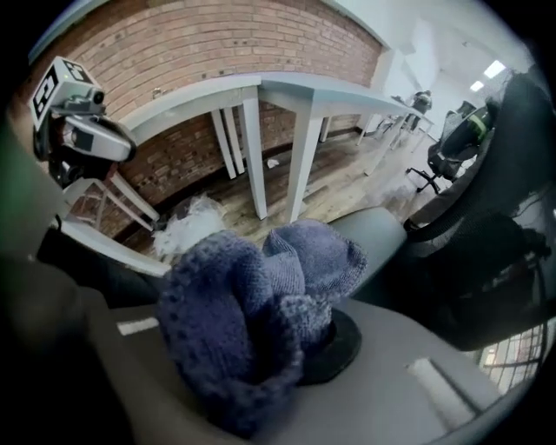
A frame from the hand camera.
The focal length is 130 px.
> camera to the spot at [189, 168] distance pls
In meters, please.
0.849m
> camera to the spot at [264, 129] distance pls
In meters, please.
0.999m
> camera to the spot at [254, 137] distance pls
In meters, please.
0.424m
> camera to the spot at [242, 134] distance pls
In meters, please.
0.424m
